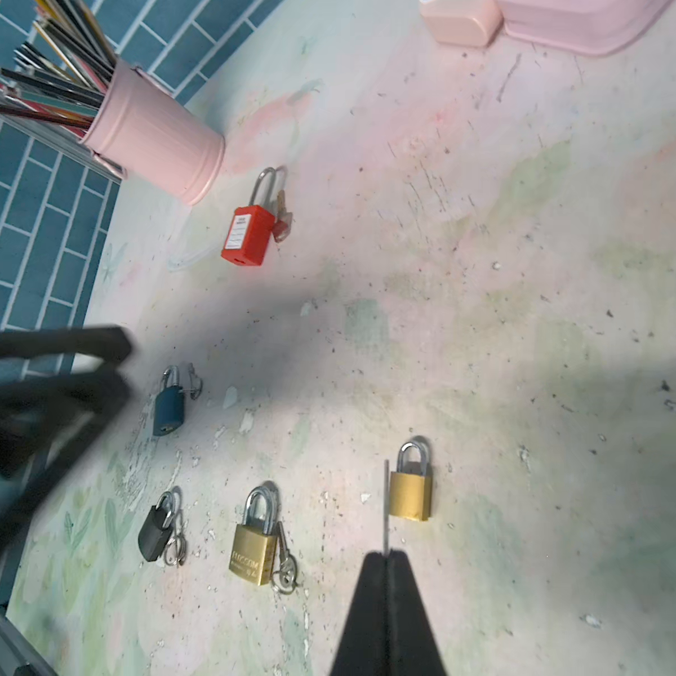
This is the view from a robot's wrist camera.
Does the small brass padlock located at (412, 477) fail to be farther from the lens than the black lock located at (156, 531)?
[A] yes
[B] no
[A]
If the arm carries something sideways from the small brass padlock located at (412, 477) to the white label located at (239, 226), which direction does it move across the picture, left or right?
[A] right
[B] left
[B]
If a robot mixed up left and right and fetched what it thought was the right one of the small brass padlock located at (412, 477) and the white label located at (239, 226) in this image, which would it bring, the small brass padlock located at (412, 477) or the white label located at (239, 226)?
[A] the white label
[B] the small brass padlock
[A]
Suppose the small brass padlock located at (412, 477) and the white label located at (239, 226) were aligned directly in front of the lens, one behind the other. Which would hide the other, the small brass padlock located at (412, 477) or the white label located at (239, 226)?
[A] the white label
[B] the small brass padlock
[B]
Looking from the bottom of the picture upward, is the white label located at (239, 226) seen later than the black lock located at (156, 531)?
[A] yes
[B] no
[A]
